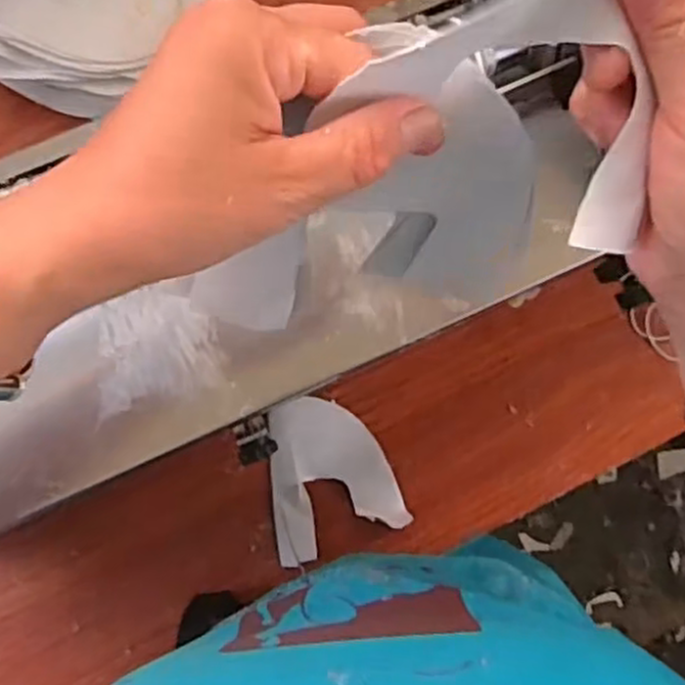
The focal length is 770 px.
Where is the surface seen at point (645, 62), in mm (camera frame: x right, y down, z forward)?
(91, -84, 231)

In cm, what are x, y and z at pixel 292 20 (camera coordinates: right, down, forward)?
(-1.5, -9.3, 22.1)

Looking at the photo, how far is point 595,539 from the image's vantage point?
50.04 inches

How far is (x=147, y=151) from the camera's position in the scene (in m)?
0.21

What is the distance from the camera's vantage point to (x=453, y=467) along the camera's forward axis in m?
0.61

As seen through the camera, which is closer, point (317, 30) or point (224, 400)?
point (317, 30)

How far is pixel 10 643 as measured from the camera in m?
0.57

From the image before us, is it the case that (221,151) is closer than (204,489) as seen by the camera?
Yes

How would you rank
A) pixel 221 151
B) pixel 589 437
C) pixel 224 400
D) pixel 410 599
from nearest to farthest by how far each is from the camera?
pixel 221 151 → pixel 410 599 → pixel 224 400 → pixel 589 437

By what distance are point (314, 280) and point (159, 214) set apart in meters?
0.23

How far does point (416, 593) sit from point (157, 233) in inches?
8.18

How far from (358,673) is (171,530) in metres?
0.34

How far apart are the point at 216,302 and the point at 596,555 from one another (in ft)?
3.69

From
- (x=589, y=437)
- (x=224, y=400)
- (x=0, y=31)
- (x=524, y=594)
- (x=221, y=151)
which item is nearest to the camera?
(x=221, y=151)

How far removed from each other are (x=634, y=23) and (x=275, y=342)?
0.834 feet

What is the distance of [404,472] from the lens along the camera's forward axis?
608mm

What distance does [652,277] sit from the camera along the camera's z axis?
10.57 inches

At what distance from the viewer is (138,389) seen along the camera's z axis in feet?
1.37

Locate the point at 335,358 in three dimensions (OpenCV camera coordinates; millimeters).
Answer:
(-4, 9, 428)

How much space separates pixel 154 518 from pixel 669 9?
47.7 centimetres

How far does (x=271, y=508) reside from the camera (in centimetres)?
59.5

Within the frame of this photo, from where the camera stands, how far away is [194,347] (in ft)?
1.40

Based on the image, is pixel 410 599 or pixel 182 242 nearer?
pixel 182 242
